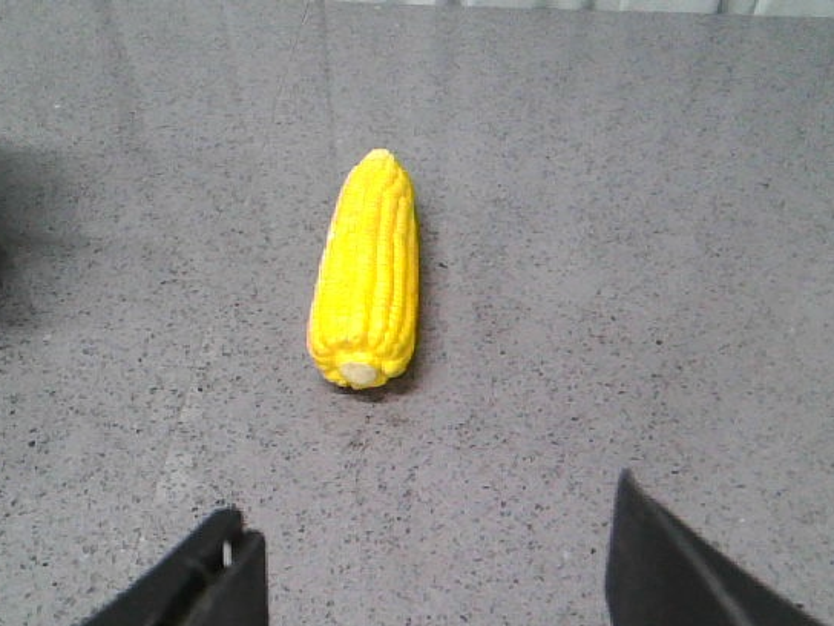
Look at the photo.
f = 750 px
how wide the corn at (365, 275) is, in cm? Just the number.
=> 5.1
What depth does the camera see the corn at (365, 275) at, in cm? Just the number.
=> 36.2
